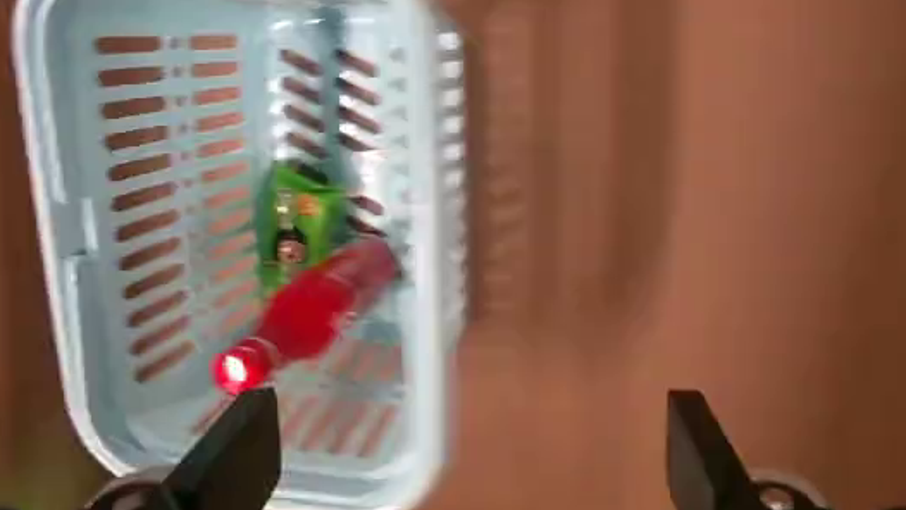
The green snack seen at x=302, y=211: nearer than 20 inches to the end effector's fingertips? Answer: Yes.
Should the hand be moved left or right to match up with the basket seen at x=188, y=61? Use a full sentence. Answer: With the gripper as reference, the basket seen at x=188, y=61 sits to the left.
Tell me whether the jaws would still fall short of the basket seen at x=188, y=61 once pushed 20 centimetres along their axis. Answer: Yes.
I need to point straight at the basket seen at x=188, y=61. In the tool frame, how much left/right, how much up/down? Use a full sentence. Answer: The in-plane displacement from the gripper axis to the basket seen at x=188, y=61 amounts to 8.4 inches left and 3.5 inches up.
